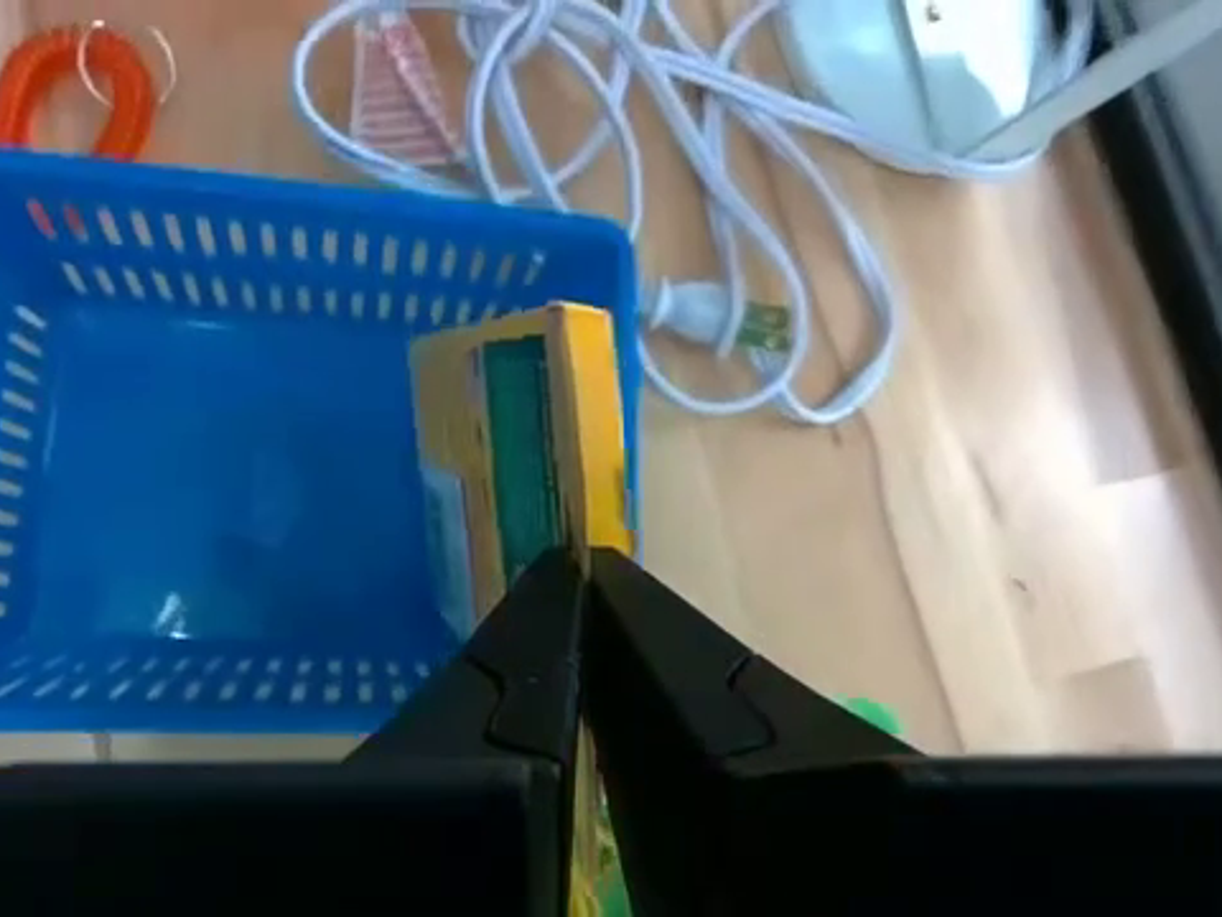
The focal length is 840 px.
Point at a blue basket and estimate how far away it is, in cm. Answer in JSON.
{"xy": [90, 513], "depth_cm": 21.0}
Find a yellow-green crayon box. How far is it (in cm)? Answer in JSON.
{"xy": [525, 472], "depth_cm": 12.2}
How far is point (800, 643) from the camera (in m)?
0.242
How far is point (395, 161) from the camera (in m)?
0.223
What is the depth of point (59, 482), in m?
0.210
